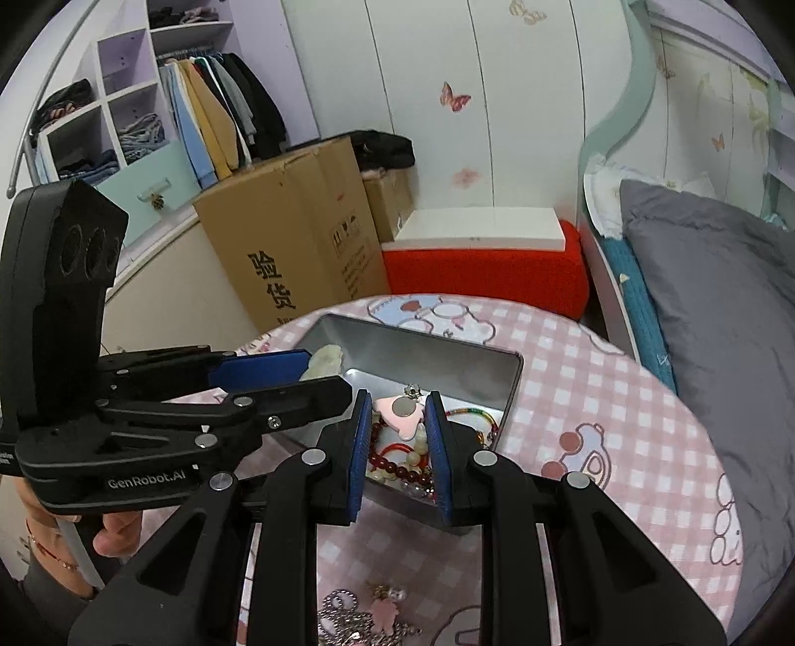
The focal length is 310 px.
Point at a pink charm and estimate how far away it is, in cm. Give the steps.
Pixel: (401, 413)
Edge pixels: (388, 425), (415, 399)
Apparent size = sqrt((415 - 388)^2 + (425 - 399)^2) = 37 px
Actual size: about 1.5 cm
Depth = focal length * actual size / apparent size = 310 * 1.5 / 37 = 12.6 cm
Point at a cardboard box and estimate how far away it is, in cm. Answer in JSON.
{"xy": [291, 229], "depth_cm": 72.5}
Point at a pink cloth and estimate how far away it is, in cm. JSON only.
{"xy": [589, 411], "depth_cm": 18.4}
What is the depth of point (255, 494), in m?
0.067
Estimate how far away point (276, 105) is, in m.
1.016
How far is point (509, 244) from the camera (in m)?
0.996
